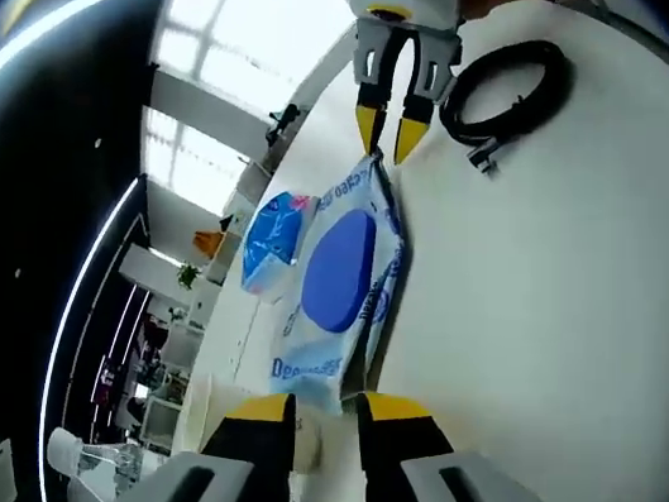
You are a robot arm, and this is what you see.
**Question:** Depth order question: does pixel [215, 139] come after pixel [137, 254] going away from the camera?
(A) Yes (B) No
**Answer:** B

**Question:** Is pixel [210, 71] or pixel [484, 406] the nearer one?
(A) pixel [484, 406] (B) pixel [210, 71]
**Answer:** A

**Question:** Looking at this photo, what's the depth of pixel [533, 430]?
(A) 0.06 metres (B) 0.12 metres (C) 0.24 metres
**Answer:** A

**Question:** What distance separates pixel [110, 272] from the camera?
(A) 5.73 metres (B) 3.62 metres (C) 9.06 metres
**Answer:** B

